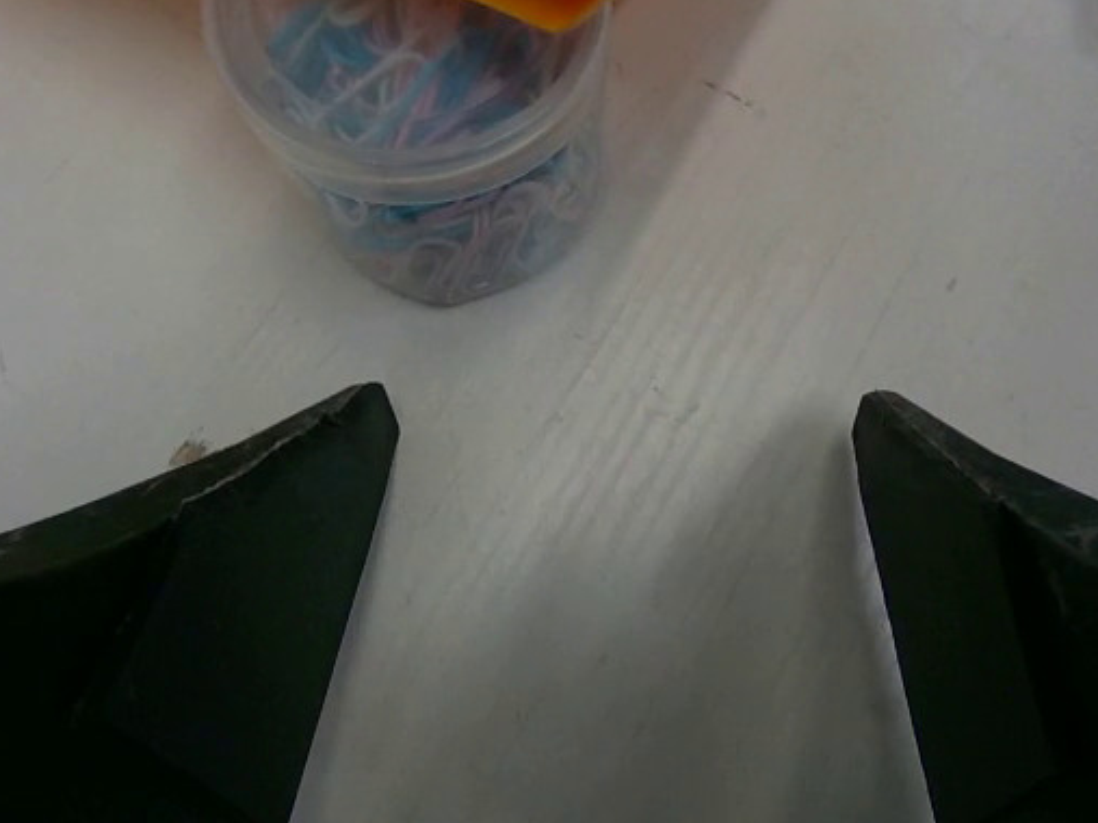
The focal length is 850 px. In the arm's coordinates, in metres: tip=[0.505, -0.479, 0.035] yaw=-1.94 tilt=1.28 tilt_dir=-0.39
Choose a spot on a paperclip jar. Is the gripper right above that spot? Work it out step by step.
Paperclip jar: at (419, 154)
Spot straight below the gripper: (619, 422)
Gap right in the picture ≈ -0.032 m
Gap up in the picture ≈ 0.026 m
Picture right, in the arm's axes = (cos(yaw), sin(yaw)) = (cos(-1.94), sin(-1.94)) = (-0.361, -0.933)
Picture up, in the arm's axes = (-sin(yaw), cos(yaw)) = (0.933, -0.361)
Move = gap right × picture right + gap up × picture up = -0.032 × (-0.361, -0.933) + 0.026 × (0.933, -0.361) = (0.036, 0.020) m
New position = tip + move = (0.505, -0.479) + (0.036, 0.020) = (0.541, -0.459) m
Distance to move = √(0.036² + 0.020²) = 0.041 m
Lined up (within 0.02 m)? 0.041 ≥ 0.02, so no
